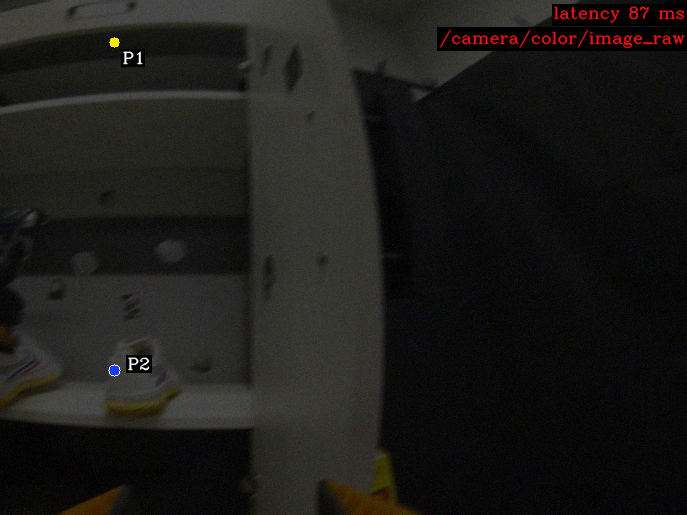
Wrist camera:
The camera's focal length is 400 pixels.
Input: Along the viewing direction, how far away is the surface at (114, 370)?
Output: 0.325 metres
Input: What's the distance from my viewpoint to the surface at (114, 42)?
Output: 0.442 metres
